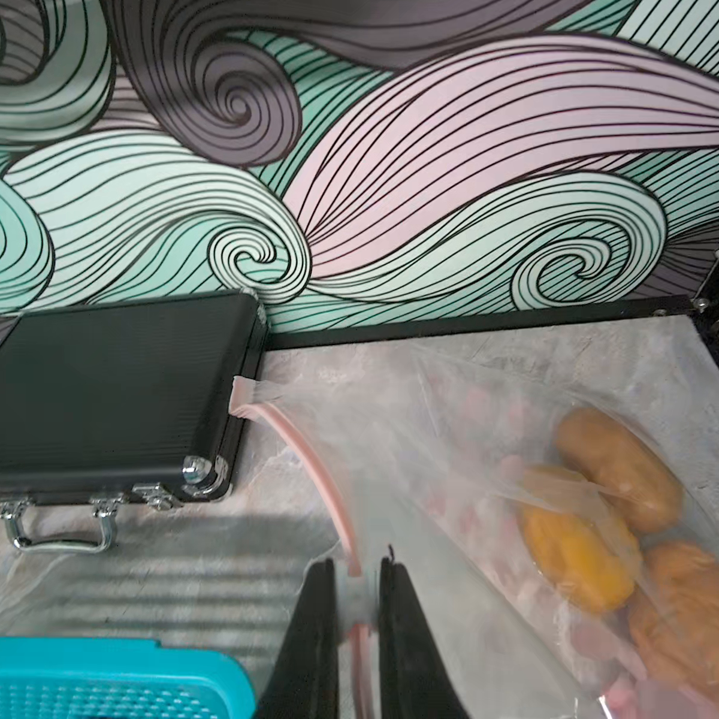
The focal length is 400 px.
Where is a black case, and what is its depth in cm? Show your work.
Position in the image: (86, 398)
Opposite edges: (71, 309), (99, 551)
Apparent span = sqrt((99 - 71)^2 + (551 - 309)^2) = 244 px
Actual span ≈ 25.5 cm
Depth = focal length * actual span / apparent span = 400 * 25.5 / 244 = 41.8 cm
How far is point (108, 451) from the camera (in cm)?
34.3
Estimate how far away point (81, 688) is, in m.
0.214
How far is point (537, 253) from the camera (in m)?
0.410
